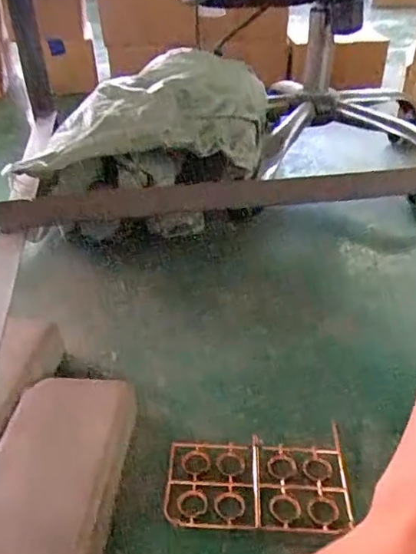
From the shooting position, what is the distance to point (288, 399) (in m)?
0.57

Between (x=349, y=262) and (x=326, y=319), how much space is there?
0.14 metres

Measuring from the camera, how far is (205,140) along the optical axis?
0.74 metres

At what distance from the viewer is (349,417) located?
0.55 m

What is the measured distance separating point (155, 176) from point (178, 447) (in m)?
0.44

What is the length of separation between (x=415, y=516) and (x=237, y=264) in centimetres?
53.3

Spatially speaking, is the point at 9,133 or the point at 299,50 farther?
the point at 299,50

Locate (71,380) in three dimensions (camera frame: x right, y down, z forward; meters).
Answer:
(-0.140, 0.108, 0.515)

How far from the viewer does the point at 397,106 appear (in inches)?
43.82

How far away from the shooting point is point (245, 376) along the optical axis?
1.965 ft

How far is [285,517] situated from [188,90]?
1.751 feet

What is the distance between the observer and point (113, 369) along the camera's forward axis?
61.8cm

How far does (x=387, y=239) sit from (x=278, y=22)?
0.87 m

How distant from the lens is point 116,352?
0.63 metres

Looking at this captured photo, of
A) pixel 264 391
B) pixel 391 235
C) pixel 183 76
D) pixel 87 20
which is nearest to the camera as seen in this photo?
pixel 264 391

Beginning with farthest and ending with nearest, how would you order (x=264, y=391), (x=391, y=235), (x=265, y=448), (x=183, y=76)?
(x=391, y=235)
(x=183, y=76)
(x=264, y=391)
(x=265, y=448)

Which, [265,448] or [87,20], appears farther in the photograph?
[87,20]

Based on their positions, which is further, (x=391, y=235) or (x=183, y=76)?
(x=391, y=235)

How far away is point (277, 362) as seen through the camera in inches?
24.29

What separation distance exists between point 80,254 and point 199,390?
0.32 m

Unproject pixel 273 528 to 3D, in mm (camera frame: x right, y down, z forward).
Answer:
(58, 220, 430)

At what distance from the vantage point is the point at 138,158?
2.448 ft

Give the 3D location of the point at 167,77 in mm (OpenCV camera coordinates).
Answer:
(-53, -258, 695)
